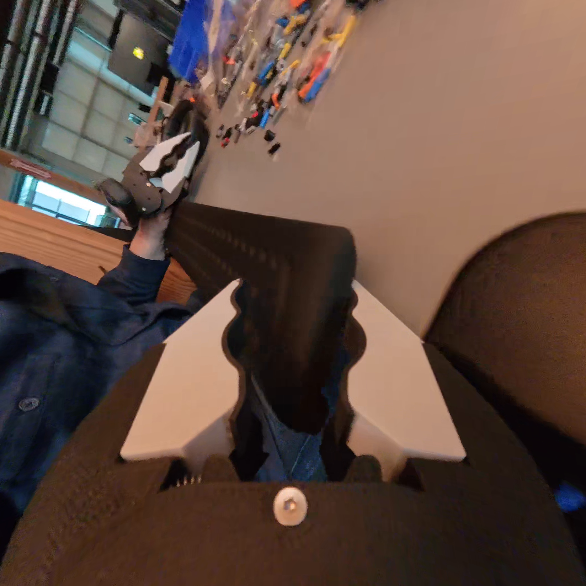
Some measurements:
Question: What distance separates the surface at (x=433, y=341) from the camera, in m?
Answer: 0.110

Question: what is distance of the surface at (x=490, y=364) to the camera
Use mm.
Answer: 93

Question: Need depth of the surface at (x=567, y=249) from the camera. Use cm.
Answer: 8.7

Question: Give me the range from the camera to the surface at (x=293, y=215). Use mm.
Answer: 233

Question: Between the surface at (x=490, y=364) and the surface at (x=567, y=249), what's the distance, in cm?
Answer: 4.1

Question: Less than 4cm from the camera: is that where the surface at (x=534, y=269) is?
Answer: no

